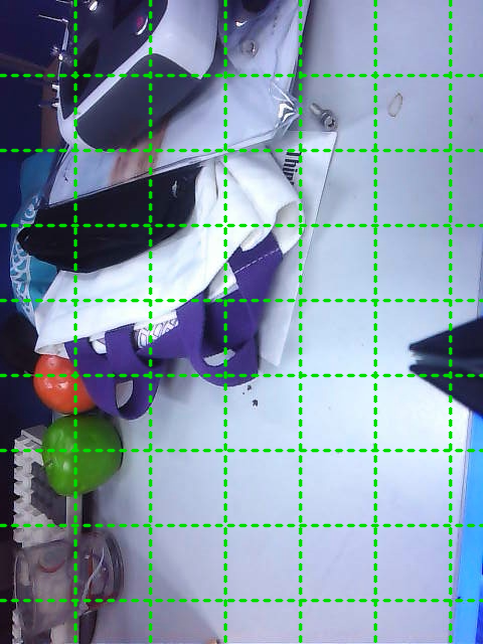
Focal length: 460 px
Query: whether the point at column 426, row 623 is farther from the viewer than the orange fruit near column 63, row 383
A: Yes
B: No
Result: B: No
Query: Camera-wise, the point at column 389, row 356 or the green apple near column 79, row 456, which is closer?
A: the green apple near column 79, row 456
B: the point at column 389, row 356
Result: B: the point at column 389, row 356
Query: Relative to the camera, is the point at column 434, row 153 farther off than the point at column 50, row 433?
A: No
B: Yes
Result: A: No
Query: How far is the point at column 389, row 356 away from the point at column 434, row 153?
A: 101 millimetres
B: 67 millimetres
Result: A: 101 millimetres
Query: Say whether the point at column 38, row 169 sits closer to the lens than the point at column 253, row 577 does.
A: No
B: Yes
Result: A: No
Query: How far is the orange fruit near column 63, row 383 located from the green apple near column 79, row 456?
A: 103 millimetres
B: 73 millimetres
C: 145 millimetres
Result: B: 73 millimetres
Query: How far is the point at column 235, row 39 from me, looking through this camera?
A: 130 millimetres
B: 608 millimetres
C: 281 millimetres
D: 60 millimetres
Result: C: 281 millimetres
